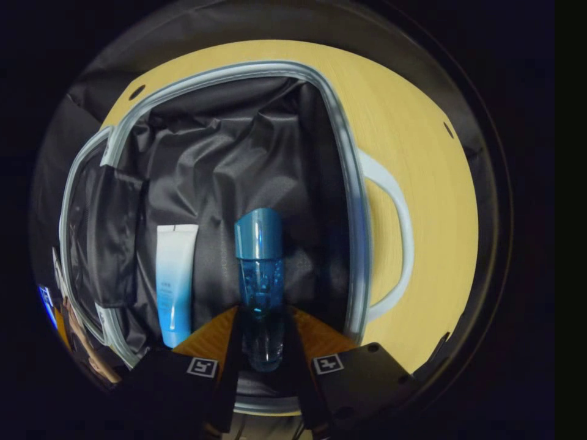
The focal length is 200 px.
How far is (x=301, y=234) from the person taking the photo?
15.8 centimetres

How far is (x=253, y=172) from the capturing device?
0.169m

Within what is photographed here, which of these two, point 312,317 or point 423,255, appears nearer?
point 312,317

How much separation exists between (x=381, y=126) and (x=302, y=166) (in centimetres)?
15.9

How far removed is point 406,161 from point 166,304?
331 millimetres

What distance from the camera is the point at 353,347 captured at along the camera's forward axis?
0.077 meters

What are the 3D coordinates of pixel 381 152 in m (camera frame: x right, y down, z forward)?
(0.116, -0.096, 0.213)

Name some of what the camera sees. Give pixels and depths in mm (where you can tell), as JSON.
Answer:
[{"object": "blue bottle", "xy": [259, 256], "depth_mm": 117}, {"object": "suitcase", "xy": [353, 201]}, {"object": "case", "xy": [104, 244], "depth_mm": 114}, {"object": "table", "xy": [420, 153]}, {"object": "white-and-blue tube", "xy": [176, 280], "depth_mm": 142}]

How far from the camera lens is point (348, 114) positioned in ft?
0.716

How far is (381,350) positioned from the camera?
0.068 m

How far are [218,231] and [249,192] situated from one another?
0.049 meters

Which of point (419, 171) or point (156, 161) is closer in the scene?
point (156, 161)

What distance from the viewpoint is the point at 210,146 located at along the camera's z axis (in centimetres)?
17.0

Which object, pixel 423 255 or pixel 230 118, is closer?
pixel 230 118

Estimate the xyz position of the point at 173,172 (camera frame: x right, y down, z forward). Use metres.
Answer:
(-0.121, -0.057, 0.165)

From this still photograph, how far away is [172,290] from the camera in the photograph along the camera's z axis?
13.7 cm

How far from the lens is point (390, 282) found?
7.82 inches

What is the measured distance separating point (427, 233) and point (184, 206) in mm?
287
